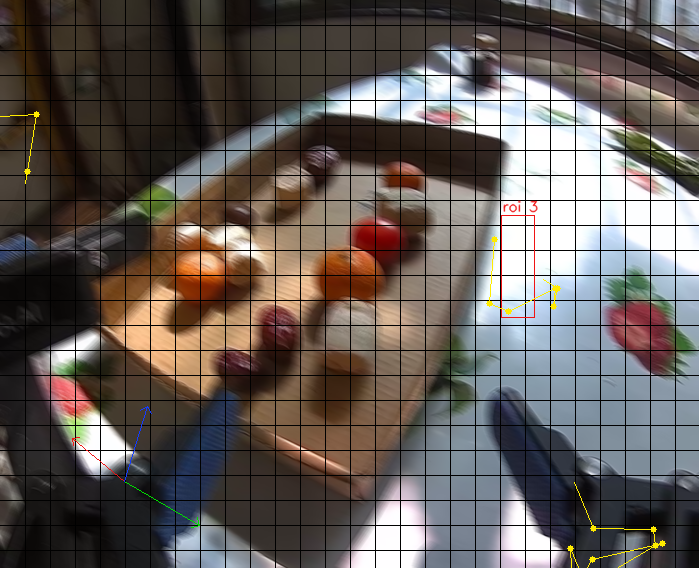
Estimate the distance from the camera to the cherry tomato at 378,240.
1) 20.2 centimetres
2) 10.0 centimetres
1
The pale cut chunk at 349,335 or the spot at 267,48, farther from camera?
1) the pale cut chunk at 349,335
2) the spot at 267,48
2
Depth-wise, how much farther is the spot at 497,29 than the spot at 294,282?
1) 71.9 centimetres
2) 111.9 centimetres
1
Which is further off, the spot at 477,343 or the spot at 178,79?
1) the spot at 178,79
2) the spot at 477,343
1
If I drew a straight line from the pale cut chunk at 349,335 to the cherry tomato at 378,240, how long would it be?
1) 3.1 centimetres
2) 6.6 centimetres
2
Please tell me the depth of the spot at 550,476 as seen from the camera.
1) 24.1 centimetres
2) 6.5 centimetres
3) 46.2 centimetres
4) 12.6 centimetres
2
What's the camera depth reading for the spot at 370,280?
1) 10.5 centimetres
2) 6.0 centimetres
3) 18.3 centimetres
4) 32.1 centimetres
3
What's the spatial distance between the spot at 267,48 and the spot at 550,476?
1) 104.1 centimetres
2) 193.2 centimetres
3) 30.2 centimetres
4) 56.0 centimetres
2
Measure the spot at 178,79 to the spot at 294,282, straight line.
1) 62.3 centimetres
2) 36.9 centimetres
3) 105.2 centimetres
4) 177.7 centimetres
4
